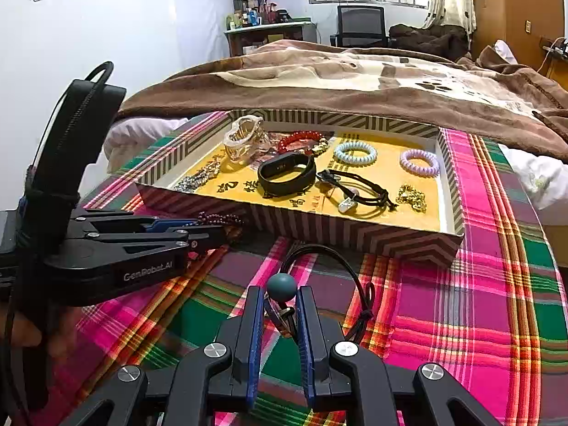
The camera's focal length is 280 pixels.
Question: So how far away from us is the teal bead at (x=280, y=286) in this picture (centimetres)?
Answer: About 11.8 centimetres.

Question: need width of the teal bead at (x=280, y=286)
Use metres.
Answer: My estimate is 0.013 metres.

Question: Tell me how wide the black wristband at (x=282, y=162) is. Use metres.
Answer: My estimate is 0.063 metres.

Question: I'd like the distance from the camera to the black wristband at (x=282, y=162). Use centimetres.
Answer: 31.2 centimetres.

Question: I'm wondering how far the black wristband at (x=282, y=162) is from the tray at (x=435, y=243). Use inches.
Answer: Somewhere around 7.4 inches.

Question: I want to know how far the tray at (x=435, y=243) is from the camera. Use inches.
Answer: That's 7.3 inches.

